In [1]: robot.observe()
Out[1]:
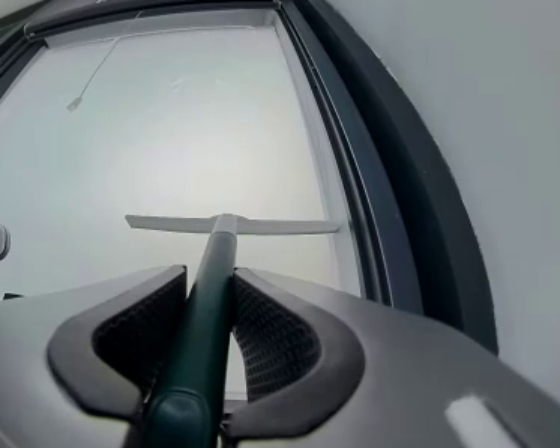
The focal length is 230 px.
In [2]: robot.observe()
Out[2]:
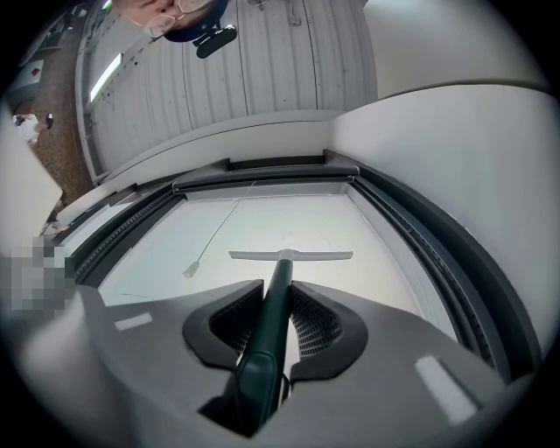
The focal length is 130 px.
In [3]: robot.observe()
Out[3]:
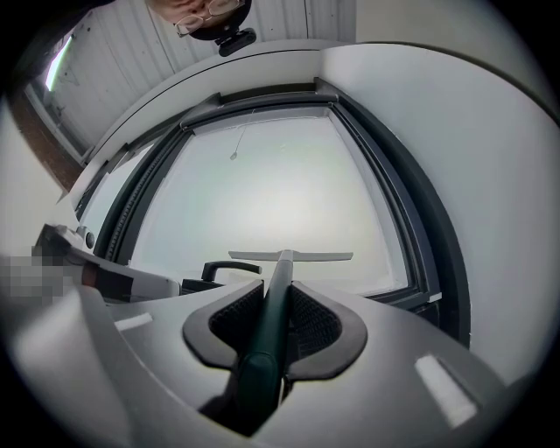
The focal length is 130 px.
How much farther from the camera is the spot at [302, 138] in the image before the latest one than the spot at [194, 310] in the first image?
906 millimeters.

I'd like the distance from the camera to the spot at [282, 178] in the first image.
311 millimeters.

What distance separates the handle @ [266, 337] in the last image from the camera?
63 millimeters.

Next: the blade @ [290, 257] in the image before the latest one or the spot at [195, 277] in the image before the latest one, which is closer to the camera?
The blade @ [290, 257] in the image before the latest one.

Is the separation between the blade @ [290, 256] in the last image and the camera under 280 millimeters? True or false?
True.

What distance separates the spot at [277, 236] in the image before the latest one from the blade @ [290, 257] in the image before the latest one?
159 millimeters.

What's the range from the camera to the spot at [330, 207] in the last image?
307 millimeters.

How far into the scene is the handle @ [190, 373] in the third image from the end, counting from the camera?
69 millimeters.

